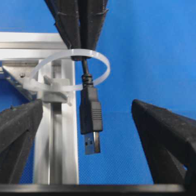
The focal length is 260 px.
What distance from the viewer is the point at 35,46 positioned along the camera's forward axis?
21.6 centimetres

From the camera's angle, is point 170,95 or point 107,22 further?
point 107,22

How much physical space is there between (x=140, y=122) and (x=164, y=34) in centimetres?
17.0

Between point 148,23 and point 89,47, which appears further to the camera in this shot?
point 148,23

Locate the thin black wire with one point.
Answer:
[91,118]

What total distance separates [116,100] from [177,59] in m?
0.08

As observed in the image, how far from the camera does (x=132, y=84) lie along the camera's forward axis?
0.24 m

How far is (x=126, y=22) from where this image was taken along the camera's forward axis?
0.28 meters

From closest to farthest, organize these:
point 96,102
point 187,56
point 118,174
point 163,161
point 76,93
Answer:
point 163,161 → point 96,102 → point 118,174 → point 76,93 → point 187,56

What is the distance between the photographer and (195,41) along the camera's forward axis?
283 mm

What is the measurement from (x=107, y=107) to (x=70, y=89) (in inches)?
1.92

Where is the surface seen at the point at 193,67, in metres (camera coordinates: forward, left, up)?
(0.264, -0.095, 0.030)

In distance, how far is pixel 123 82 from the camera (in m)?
0.24

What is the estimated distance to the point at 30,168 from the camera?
0.627ft

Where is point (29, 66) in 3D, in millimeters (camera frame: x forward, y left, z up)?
(209, 56, 26)

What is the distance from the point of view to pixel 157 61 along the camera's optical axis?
0.858ft

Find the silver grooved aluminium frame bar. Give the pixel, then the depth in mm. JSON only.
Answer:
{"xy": [56, 138], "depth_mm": 185}

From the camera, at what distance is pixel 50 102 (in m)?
0.19

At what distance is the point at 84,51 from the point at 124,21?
14.4cm
